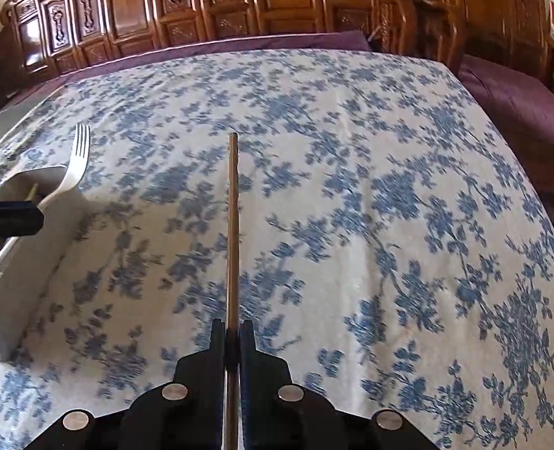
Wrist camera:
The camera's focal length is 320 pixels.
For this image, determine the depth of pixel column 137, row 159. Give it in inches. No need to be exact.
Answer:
Looks like 14 inches.
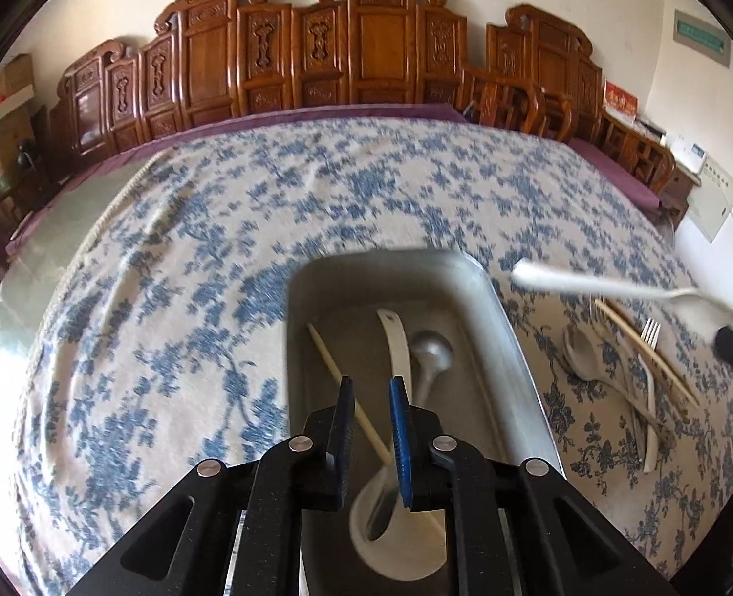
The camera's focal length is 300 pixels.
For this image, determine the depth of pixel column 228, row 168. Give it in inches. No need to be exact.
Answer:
Looks like 15 inches.
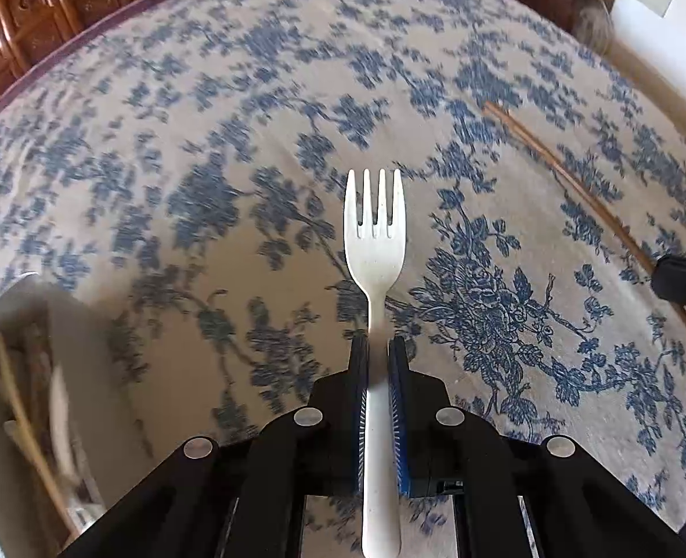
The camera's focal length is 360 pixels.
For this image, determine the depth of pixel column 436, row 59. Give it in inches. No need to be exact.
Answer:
Looks like 10 inches.
